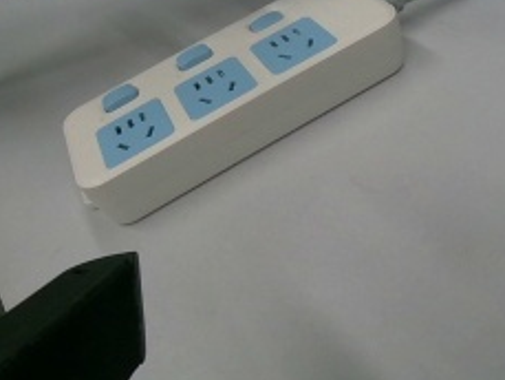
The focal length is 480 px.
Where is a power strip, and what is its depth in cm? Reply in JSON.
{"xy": [203, 109], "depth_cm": 21.3}
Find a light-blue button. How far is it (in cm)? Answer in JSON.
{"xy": [197, 54], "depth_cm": 23.8}
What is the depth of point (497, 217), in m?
0.179
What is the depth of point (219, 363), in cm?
17.5
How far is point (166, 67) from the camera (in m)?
0.243
